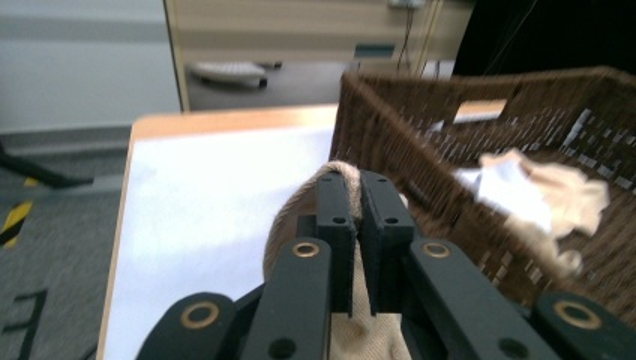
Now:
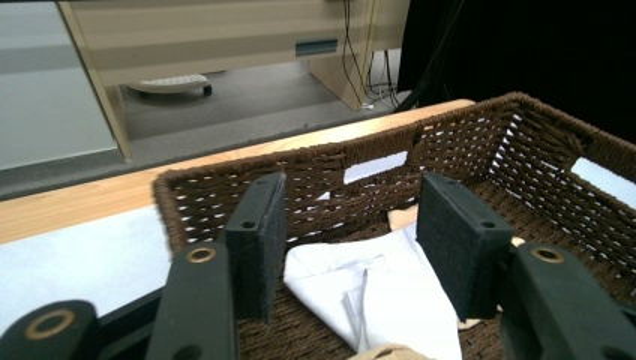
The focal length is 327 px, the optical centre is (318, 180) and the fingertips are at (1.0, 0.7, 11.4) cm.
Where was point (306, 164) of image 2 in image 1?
[435, 90]
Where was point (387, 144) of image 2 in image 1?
[495, 90]
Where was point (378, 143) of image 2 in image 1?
[488, 88]
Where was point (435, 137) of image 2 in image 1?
[531, 93]
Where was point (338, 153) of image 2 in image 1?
[458, 90]
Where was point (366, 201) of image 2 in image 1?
[467, 139]
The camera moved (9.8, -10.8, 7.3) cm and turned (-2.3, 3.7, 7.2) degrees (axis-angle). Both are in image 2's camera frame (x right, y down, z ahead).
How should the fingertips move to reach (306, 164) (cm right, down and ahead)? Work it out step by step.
In image 1: (435, 90)
Lens distortion: small
Without the rotation = (435, 90) rotated by (2.3, -3.7, -7.2) degrees = (400, 65)
Parallax in y = 65 - 164 = -99 px
Pixels from centre = 65 - 180 = -115 px
Depth = (focal length * move down - pixels from centre * move ahead) / parallax = (327 * (-10.8) - (-115) * 7.3) / (-99) = (-3531.6 - (-839.5)) / (-99) = -2692.1 / (-99) = 27.2 cm
Right of the camera = (x - centre x) * depth / focal length = (306 - 318) * 27.2 / 327 = -1.0 cm
Down from the camera = (y - centre y) * depth / focal length = (164 - 180) * 27.2 / 327 = -1.3 cm
From the fingertips = (right, down, depth) - fingertips = (-1.0, -1.3, 27.2) - (1.0, 0.7, 11.4) = (-2.0, -2.0, 15.8) cm
Between the fingers? no
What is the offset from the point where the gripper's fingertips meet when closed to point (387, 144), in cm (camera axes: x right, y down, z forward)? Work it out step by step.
In image 1: (495, 90)
Lens distortion: small
Without the rotation = (495, 90) rotated by (2.3, -3.7, -7.2) degrees = (458, 59)
Parallax in y = 59 - 144 = -85 px
Pixels from centre = 59 - 180 = -121 px
Depth = (focal length * move down - pixels from centre * move ahead) / parallax = (327 * (-10.8) - (-121) * 7.3) / (-85) = (-3531.6 - (-883.3)) / (-85) = -2648.3 / (-85) = 31.2 cm
Right of the camera = (x - centre x) * depth / focal length = (387 - 318) * 31.2 / 327 = 6.6 cm
Down from the camera = (y - centre y) * depth / focal length = (144 - 180) * 31.2 / 327 = -3.4 cm
From the fingertips = (right, down, depth) - fingertips = (6.6, -3.4, 31.2) - (1.0, 0.7, 11.4) = (5.6, -4.1, 19.8) cm
Between the fingers? no
